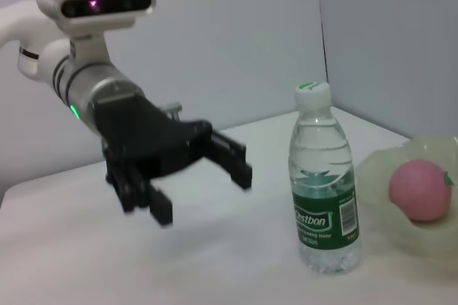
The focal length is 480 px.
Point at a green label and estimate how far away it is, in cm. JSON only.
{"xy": [326, 221], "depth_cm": 43.2}
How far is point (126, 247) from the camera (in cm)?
55.8
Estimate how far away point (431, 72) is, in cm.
65.8
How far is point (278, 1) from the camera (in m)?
0.882
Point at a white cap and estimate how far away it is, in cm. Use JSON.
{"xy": [312, 95], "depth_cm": 40.8}
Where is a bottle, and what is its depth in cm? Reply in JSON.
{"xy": [321, 169], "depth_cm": 41.9}
